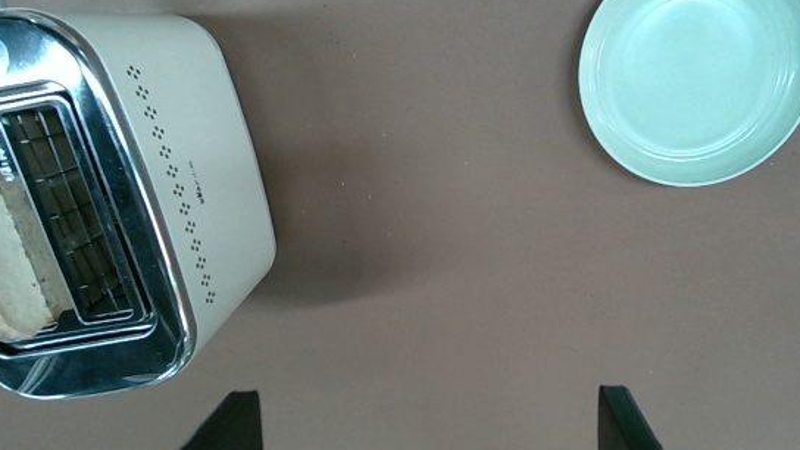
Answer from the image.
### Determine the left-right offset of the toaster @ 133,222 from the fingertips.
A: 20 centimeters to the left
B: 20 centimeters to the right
A

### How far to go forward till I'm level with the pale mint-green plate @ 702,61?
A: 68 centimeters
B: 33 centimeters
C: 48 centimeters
B

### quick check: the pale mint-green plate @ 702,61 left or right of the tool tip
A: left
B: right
B

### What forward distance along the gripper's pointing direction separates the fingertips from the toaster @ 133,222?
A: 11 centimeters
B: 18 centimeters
B

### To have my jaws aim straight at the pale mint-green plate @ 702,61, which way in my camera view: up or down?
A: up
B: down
A

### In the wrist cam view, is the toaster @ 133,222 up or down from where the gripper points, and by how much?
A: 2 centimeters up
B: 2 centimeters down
A

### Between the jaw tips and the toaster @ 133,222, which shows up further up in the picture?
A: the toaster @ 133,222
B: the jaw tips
A

